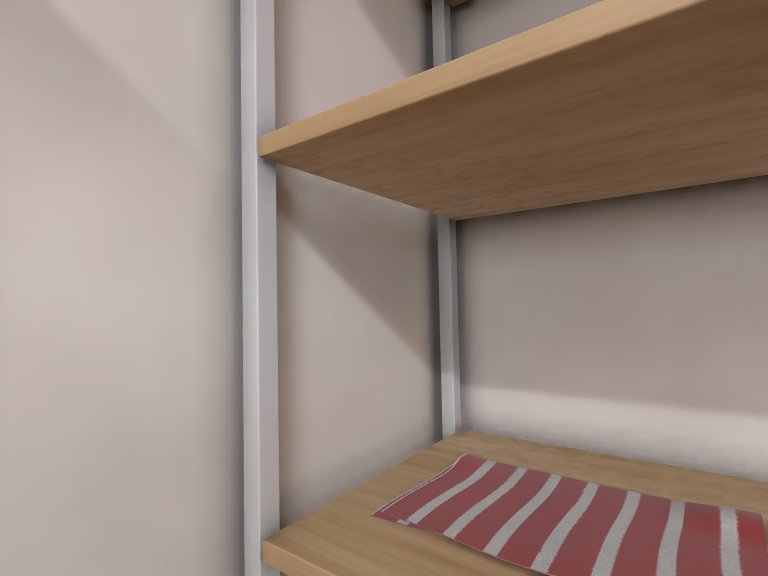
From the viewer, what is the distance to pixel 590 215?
0.611 m

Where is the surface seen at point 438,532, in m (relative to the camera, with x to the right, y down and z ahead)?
(0.049, 0.221, 0.384)

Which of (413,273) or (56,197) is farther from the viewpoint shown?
(413,273)

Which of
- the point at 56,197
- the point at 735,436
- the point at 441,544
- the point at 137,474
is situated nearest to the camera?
the point at 56,197

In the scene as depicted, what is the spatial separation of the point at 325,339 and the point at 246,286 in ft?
0.474

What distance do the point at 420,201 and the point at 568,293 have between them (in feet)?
0.855

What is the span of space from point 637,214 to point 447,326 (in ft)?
1.037

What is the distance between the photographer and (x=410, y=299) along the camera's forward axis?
67.2cm

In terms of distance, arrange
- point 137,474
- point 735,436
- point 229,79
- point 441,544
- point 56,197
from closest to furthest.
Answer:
point 56,197
point 137,474
point 441,544
point 229,79
point 735,436

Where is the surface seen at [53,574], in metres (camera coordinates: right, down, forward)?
(-0.229, 0.198, 0.293)

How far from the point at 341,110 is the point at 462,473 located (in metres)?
0.425

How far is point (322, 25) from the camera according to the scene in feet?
1.746

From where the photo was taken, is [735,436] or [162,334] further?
[735,436]

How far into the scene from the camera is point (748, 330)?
0.506 meters

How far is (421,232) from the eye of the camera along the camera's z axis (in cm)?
70.7

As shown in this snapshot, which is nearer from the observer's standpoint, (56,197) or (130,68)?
(56,197)

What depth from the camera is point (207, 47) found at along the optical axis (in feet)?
1.322

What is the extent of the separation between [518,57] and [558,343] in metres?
0.478

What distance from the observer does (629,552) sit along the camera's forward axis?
13.74 inches

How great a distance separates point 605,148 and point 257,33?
0.343m

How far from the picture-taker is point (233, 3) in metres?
0.428

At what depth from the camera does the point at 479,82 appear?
26.9 centimetres

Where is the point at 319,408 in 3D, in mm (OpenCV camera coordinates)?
(-77, 143, 503)
